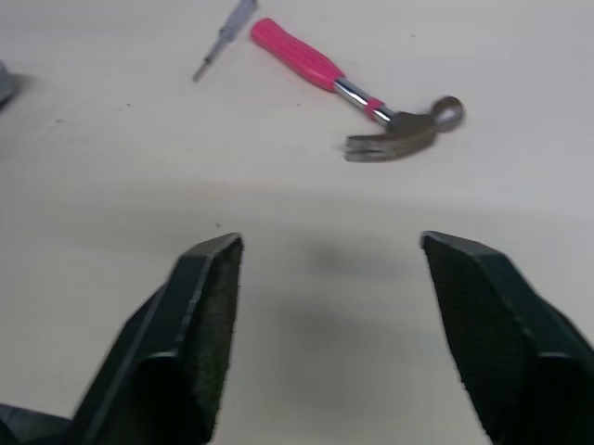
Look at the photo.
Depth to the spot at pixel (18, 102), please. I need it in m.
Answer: 0.243 metres
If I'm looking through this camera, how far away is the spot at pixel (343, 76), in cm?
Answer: 23.7 centimetres
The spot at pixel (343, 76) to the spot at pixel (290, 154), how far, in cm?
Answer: 7.5 centimetres
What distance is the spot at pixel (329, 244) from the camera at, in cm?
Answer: 15.3 centimetres
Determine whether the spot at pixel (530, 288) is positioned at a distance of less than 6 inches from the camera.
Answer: yes
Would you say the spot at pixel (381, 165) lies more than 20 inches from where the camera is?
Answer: no
